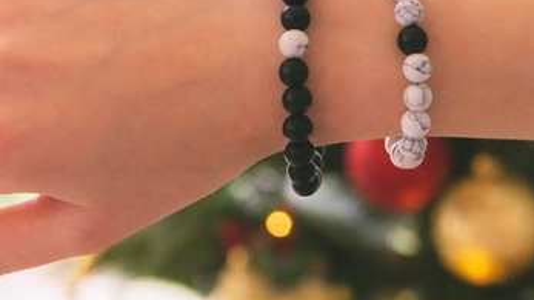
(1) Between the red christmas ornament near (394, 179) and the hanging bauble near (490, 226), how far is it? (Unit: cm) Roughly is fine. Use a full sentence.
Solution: Taking depth into account, the hanging bauble near (490, 226) and the red christmas ornament near (394, 179) are 5cm apart.
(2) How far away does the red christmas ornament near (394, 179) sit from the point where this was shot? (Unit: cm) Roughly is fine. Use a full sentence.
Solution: The z-distance from the camera to the red christmas ornament near (394, 179) is 60cm.
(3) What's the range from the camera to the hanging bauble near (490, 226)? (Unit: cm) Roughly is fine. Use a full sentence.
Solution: Relative to the camera, the hanging bauble near (490, 226) sits at a depth of 61cm.
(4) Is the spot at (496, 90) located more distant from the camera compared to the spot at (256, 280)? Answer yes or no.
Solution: no
